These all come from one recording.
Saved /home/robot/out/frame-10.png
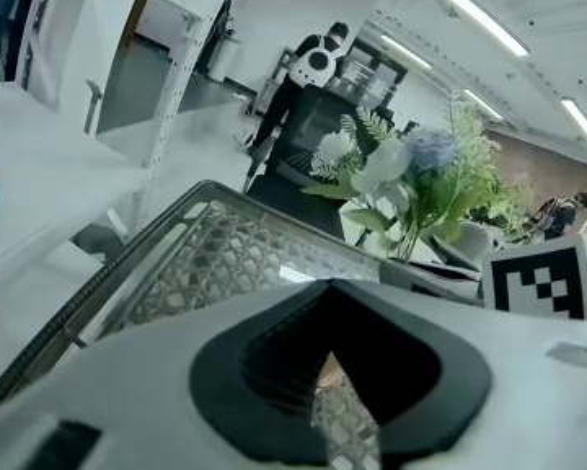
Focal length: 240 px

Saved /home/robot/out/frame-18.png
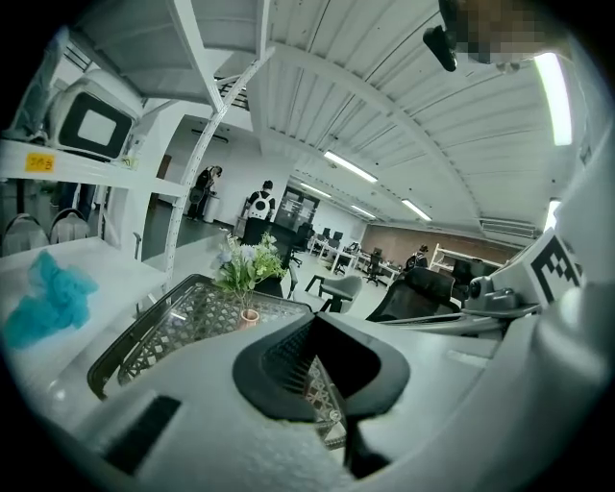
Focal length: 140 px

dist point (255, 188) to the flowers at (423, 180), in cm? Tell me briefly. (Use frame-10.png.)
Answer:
~95.1 centimetres
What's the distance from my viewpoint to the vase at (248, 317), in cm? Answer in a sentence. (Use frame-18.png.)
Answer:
It's 33.8 centimetres away.
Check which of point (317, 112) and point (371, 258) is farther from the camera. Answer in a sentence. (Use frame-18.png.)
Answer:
I think point (371, 258).
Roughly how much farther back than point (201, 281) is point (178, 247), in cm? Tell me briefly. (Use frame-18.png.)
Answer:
90.5 centimetres, approximately.
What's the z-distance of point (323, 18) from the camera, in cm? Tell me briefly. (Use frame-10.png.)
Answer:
About 283.6 centimetres from the camera.
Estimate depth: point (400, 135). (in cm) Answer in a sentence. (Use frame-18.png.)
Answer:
Point (400, 135) sits about 168.9 centimetres away.
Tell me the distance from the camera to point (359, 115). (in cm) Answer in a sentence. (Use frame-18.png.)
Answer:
It's 166.6 centimetres away.
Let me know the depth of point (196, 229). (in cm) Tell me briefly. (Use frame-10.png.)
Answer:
45.1 centimetres from the camera.
